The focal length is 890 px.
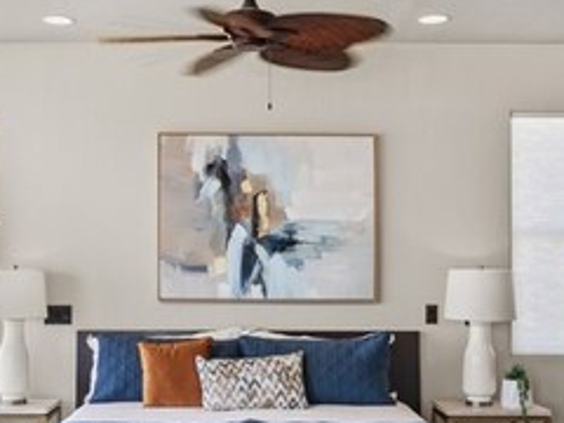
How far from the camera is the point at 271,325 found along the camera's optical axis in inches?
205

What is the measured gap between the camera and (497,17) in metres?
4.84

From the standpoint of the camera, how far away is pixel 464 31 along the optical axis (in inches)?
201

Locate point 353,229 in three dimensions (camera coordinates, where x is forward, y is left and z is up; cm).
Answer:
(525, -42, -11)

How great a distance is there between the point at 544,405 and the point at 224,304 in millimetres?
1971

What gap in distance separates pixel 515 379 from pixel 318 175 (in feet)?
5.30

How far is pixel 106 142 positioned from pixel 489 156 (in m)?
2.27

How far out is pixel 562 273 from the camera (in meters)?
5.35

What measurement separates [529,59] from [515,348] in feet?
5.62

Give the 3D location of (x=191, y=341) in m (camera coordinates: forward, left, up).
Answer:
(4.70, 0.49, -0.70)

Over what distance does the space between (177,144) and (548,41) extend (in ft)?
7.38

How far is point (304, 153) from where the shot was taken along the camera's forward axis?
5271 millimetres

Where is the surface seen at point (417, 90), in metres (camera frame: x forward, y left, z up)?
(5.35, -0.79, 0.71)

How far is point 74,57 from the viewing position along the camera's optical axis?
530 cm

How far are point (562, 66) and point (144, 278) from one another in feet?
9.10

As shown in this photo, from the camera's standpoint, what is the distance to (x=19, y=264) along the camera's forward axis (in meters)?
5.21

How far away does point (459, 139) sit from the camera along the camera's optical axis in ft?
17.5

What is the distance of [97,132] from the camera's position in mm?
5278
